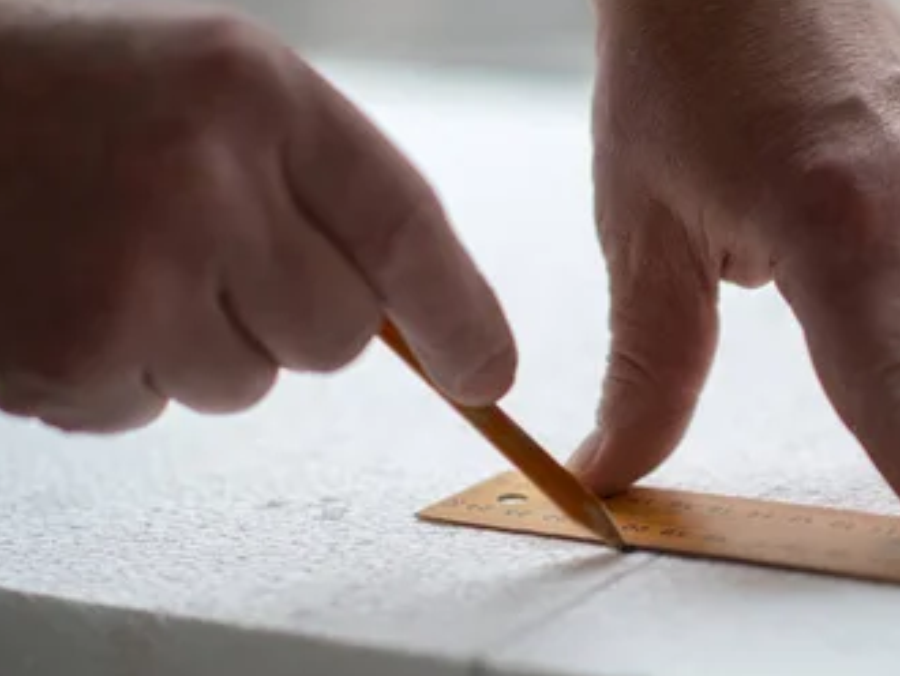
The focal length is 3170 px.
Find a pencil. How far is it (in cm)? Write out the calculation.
Pixel: (525, 453)
Opposite edges: (380, 328), (625, 546)
Size in the image = √((625 - 380)² + (546 - 328)²) = 328 px
Real size ≈ 7.2 cm
Distance = focal length · real size / size in the image = 3170 · 7.2 / 328 = 69.6 cm
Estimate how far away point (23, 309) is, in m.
0.625
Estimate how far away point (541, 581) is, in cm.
67.4
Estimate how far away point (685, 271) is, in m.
0.731
